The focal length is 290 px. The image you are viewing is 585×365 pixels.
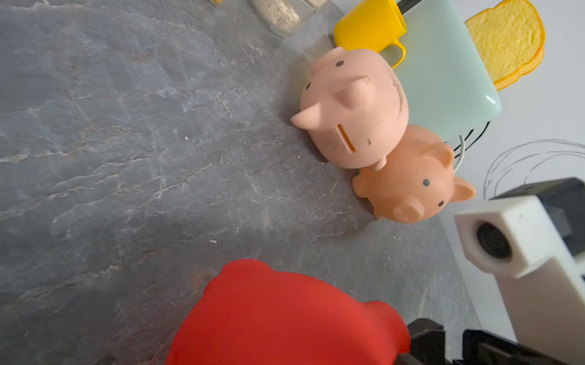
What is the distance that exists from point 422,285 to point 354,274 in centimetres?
19.5

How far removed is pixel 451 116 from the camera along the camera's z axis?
53.9 centimetres

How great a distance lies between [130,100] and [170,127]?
2.9 cm

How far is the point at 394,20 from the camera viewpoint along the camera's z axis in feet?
1.59

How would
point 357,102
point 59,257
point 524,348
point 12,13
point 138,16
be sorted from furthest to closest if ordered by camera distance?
point 357,102 > point 138,16 > point 524,348 > point 12,13 > point 59,257

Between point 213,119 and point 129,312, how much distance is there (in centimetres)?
14.7

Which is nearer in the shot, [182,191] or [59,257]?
[59,257]

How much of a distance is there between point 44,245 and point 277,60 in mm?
298

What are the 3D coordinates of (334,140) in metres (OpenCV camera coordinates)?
(0.040, -0.039, 0.301)

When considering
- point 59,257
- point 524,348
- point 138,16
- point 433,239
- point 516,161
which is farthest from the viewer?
point 516,161

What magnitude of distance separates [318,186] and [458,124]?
351 mm

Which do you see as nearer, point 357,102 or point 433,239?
point 357,102

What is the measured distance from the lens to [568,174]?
614 millimetres

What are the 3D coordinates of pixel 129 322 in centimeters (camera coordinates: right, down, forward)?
(-8.1, 6.5, 13.0)

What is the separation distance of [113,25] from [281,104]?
0.572 feet

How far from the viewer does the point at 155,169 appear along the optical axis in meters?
0.17

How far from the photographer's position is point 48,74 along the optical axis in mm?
141

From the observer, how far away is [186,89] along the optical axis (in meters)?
0.22

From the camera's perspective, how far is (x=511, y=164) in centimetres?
65.9

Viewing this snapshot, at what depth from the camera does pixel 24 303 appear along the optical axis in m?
0.10

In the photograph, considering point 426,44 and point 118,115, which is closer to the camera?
point 118,115

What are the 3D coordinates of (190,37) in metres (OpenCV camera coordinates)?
(-0.088, -0.115, 0.242)

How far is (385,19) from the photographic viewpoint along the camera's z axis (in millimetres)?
488
